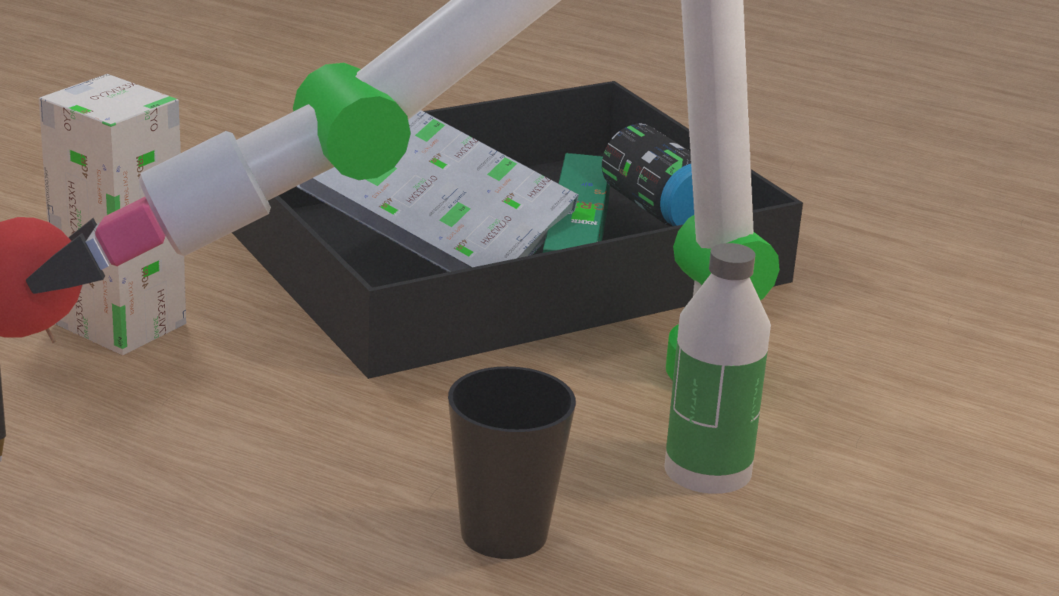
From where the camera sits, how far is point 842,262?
1666 mm

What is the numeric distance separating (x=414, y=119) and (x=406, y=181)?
0.079 m

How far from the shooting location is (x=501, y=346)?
149.6 centimetres

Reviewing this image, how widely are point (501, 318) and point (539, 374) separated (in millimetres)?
234

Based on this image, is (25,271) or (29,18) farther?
(29,18)

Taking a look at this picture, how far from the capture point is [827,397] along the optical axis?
1.456 metres

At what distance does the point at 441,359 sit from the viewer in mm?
1471

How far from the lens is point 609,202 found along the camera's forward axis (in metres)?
1.745

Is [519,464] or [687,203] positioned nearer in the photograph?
[519,464]

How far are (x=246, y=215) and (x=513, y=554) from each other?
0.281m

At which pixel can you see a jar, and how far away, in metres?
(651, 172), 1.599 metres

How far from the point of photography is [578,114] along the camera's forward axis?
71.26 inches

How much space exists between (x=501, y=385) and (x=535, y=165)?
581 millimetres

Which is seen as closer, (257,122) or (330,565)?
(330,565)

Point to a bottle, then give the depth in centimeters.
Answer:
[718,377], 128.6 centimeters

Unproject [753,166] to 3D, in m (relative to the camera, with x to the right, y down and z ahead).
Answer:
(0.217, -0.128, 1.845)

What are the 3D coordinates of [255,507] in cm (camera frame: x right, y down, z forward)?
(-18.5, 14.2, 128.3)

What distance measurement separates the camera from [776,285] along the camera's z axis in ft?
5.311

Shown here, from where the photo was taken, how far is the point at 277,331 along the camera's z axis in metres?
1.501
